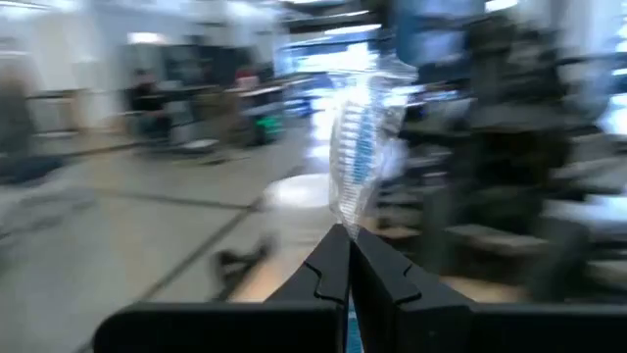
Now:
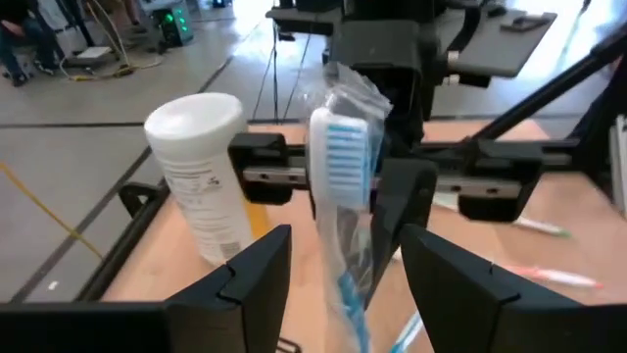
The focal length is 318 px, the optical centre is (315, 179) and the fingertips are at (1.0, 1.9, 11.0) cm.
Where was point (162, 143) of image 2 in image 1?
[286, 210]
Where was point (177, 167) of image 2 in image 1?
[293, 233]
